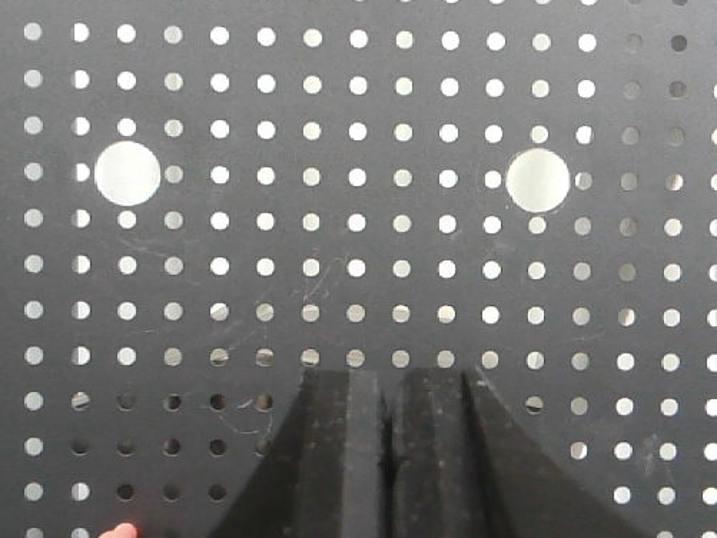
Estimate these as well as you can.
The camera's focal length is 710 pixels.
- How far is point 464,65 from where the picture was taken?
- The depth is 9.7 in.
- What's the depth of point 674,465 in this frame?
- 9.9 in, roughly.
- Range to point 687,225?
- That's 9.8 in.
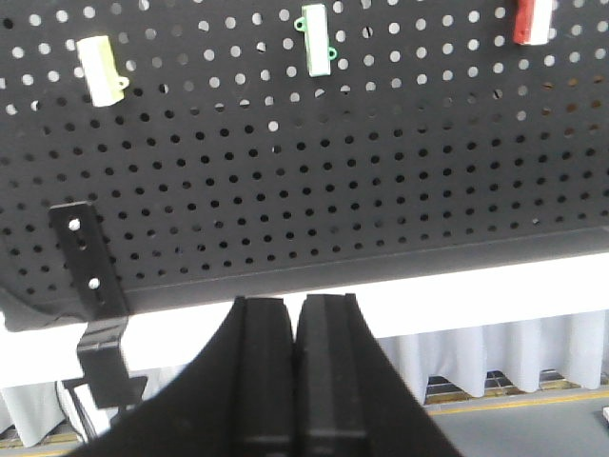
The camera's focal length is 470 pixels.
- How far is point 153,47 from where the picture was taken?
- The depth is 10.9 in.
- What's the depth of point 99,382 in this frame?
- 12.7 in, roughly.
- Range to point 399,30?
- That's 11.0 in.
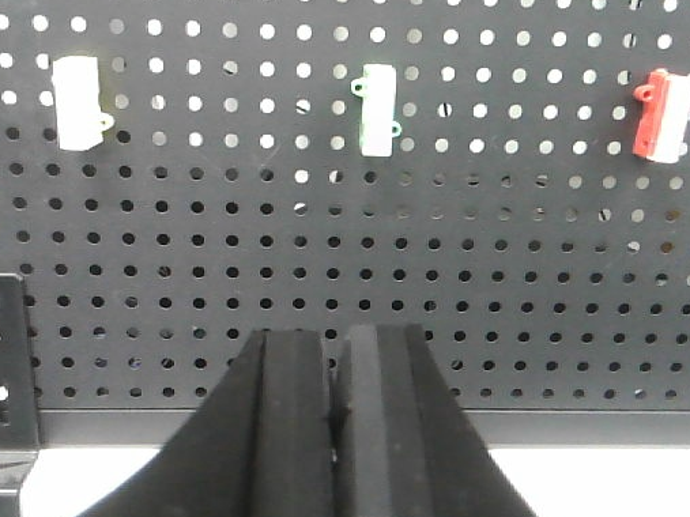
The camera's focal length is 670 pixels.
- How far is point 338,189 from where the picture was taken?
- The depth is 11.9 in.
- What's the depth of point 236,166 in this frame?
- 11.6 in, roughly.
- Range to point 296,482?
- That's 3.1 in.
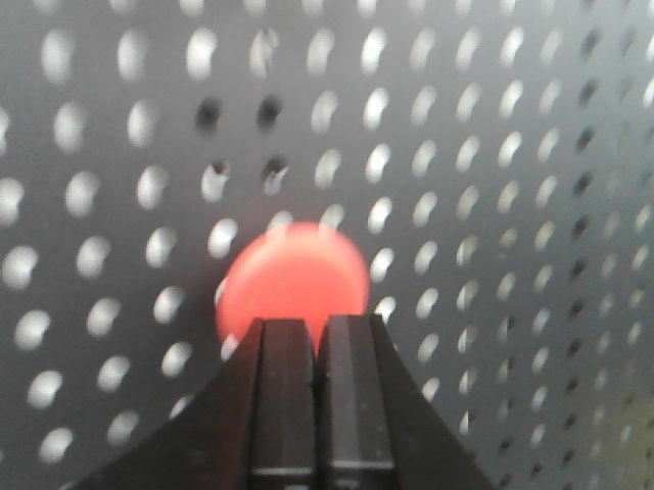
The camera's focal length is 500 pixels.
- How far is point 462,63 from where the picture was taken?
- The depth is 6.0 in.
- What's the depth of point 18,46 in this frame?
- 4.4 in, roughly.
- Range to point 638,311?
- That's 8.1 in.
